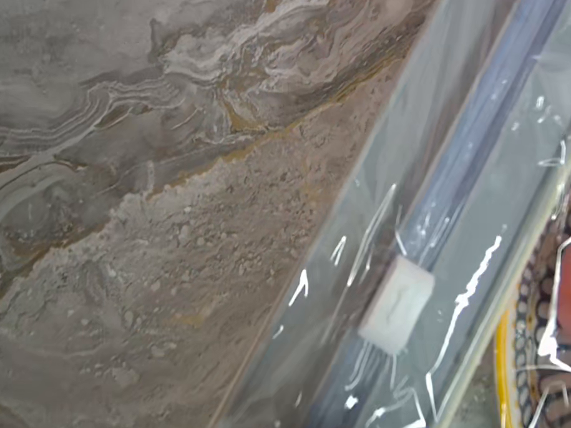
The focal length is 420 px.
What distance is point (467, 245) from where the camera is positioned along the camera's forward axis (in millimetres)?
105

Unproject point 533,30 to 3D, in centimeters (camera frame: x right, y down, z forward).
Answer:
(6.5, -4.5, 10.6)

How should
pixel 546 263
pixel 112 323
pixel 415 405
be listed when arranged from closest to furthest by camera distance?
1. pixel 415 405
2. pixel 546 263
3. pixel 112 323

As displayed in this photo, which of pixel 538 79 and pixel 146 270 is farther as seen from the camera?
pixel 146 270

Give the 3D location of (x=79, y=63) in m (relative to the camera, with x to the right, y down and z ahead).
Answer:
(-0.088, -0.061, 0.185)

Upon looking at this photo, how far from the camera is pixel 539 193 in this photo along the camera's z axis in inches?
4.18

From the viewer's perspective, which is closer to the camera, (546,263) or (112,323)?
(546,263)

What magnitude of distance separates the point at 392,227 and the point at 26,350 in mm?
156

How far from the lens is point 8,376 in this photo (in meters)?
0.174

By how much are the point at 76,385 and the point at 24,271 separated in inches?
1.92

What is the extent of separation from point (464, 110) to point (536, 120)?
0.020 meters

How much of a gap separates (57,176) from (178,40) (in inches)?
2.91

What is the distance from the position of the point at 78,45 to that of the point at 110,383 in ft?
0.437

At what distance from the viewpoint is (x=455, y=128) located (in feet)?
0.346

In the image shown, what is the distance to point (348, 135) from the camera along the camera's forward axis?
0.171 m

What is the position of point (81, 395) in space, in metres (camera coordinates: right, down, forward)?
(-0.080, 0.067, 0.171)

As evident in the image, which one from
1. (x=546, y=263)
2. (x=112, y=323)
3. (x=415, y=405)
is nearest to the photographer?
(x=415, y=405)

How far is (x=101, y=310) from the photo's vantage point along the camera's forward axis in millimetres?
173

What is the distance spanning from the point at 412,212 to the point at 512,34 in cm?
5.1

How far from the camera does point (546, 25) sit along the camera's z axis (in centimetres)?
10.7

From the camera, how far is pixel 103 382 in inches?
6.71

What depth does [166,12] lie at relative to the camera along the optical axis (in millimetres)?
184

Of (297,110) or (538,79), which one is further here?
(297,110)
